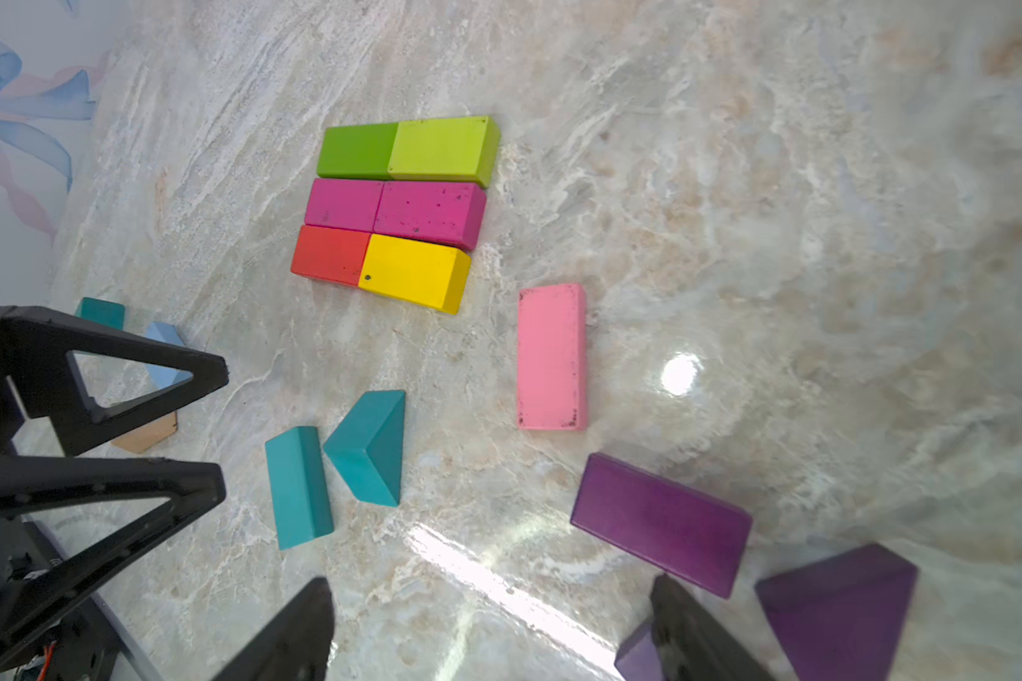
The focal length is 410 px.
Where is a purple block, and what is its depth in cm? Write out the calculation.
Location: (661, 525)
Edges: (645, 560), (677, 483)
Span in the image = sqrt((677 - 645)**2 + (560 - 483)**2) = 83 px
Real span ~ 3.0 cm
Distance from the camera = focal length * real span / span in the image = 410 * 3.0 / 83 = 14.8 cm
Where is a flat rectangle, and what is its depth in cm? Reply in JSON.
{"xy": [395, 213], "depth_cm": 23.0}
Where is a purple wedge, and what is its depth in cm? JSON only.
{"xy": [839, 626], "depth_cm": 11.8}
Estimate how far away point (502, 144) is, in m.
0.22
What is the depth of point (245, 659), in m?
0.07
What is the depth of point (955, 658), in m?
0.13
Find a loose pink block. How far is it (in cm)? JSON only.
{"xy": [552, 357], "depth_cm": 18.0}
